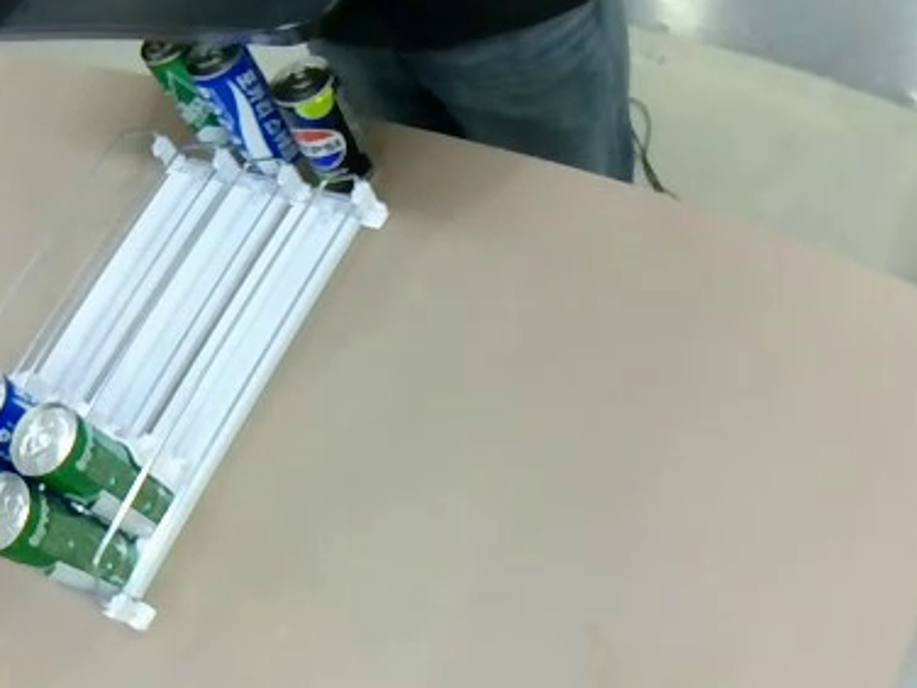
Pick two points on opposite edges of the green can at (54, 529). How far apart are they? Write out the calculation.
Real size ≈ 4.5 cm
Edges: (36, 567), (67, 505)
Apparent size = √((67 - 36)² + (567 - 505)²) = 69 px
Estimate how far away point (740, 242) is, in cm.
58.6
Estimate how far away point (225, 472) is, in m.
0.657
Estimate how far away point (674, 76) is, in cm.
173.2
